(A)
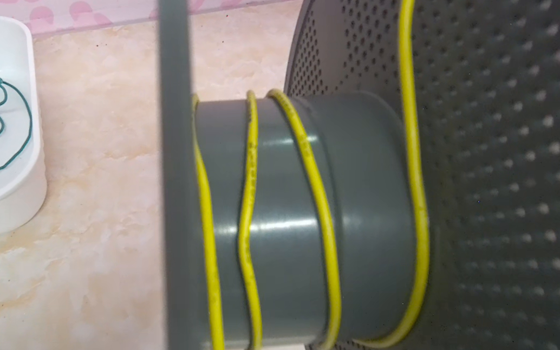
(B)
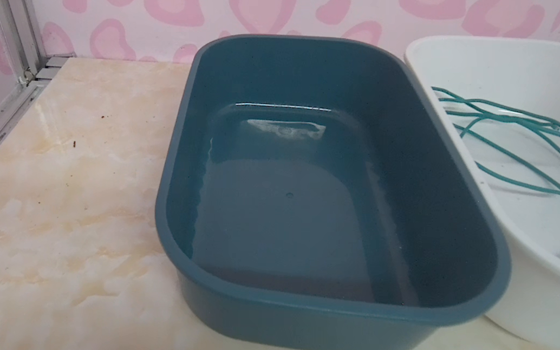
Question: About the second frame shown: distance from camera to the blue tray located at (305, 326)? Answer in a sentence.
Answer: The range from the camera to the blue tray located at (305, 326) is 17.0 cm.

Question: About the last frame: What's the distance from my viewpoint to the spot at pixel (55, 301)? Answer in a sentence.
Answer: The estimated depth of the spot at pixel (55, 301) from the camera is 19.2 cm.

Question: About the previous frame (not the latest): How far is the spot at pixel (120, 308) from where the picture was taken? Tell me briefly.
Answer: The spot at pixel (120, 308) sits 27.1 cm from the camera.

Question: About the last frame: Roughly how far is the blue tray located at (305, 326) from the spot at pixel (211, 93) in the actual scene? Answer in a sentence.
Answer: The distance from the blue tray located at (305, 326) to the spot at pixel (211, 93) is 20.7 cm.

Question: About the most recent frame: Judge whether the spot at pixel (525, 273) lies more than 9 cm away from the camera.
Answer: yes

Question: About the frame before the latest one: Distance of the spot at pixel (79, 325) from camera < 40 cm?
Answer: yes

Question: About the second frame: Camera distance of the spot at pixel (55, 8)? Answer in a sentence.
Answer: The distance between the lens and the spot at pixel (55, 8) is 39.9 cm.

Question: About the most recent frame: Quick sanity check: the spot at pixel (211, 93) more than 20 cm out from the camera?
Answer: yes

